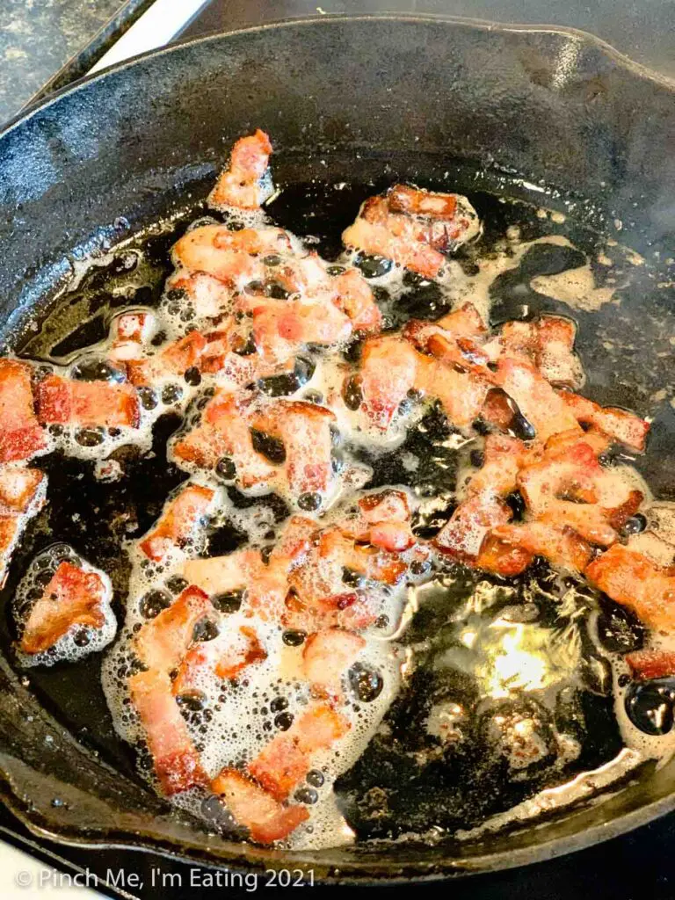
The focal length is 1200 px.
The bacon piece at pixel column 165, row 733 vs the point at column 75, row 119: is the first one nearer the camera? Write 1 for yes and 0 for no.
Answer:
1
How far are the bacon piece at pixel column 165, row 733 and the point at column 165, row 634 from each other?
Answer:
Taking depth into account, the bacon piece at pixel column 165, row 733 and the point at column 165, row 634 are 31 mm apart.
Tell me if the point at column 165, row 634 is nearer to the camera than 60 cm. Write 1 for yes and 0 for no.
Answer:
1
